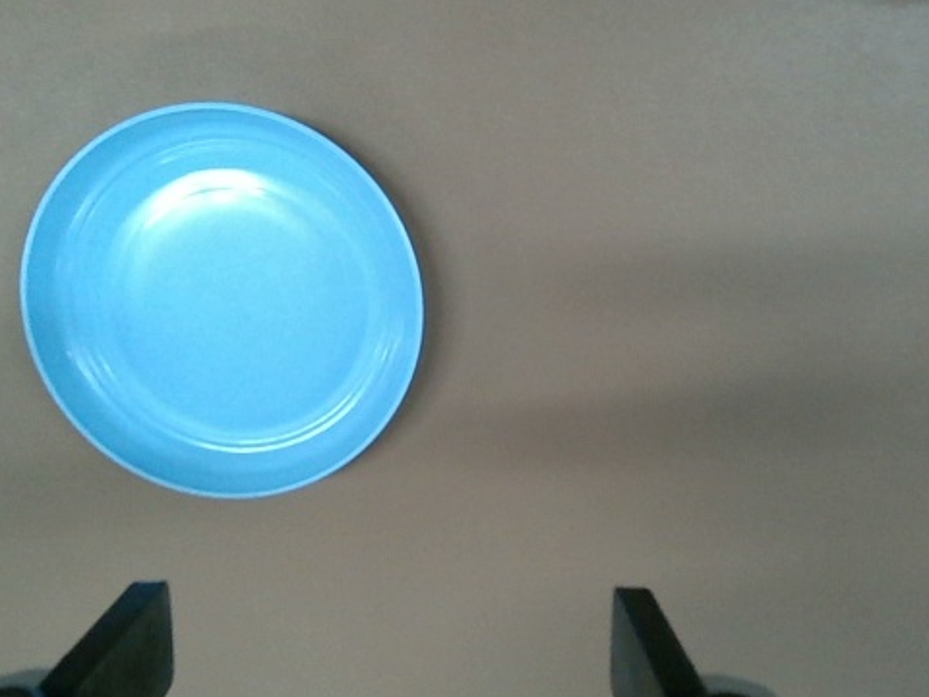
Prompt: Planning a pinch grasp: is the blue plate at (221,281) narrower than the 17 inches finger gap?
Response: Yes

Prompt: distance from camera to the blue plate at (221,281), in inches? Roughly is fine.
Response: 15

